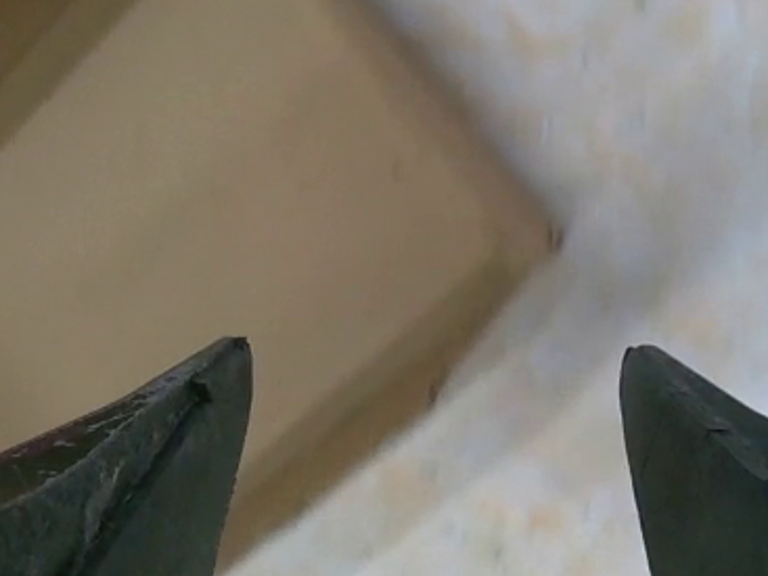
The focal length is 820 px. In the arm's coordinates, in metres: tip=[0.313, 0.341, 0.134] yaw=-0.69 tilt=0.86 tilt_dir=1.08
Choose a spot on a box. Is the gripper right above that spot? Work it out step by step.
Box: at (120, 135)
Where the gripper would land: (511, 307)
Error right in the image ≈ -0.141 m
Error up in the image ≈ 0.058 m
Image right, in the arm's axes = (cos(yaw), sin(yaw)) = (cos(-0.69), sin(-0.69)) = (0.771, -0.637)
Image up, in the arm's axes = (-sin(yaw), cos(yaw)) = (0.637, 0.771)
Move = error right × image right + error up × image up = -0.141 × (0.771, -0.637) + 0.058 × (0.637, 0.771) = (-0.072, 0.135) m
New position = tip + move = (0.313, 0.341) + (-0.072, 0.135) = (0.241, 0.476) m
Distance to move = √((-0.072)² + 0.135²) = 0.153 m
Lined up (within 0.02 m)? 0.153 ≥ 0.02, so no
